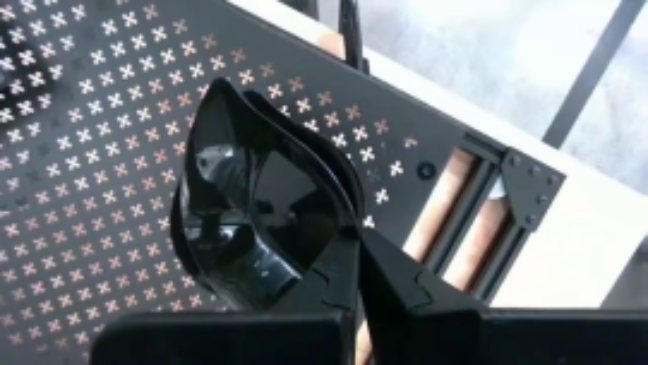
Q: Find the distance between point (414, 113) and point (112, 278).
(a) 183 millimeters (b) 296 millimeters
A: (a) 183 millimeters
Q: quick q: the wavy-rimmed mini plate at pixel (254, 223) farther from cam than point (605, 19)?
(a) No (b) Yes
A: (a) No
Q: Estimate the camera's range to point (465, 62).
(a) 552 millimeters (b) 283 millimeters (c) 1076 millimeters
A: (c) 1076 millimeters
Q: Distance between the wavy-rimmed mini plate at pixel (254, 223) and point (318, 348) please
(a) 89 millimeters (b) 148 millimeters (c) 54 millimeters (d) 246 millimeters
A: (a) 89 millimeters
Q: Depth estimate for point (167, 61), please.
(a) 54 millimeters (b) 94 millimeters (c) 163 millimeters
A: (c) 163 millimeters
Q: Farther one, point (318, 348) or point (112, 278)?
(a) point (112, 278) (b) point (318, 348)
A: (a) point (112, 278)
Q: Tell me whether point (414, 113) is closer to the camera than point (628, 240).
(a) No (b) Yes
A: (b) Yes
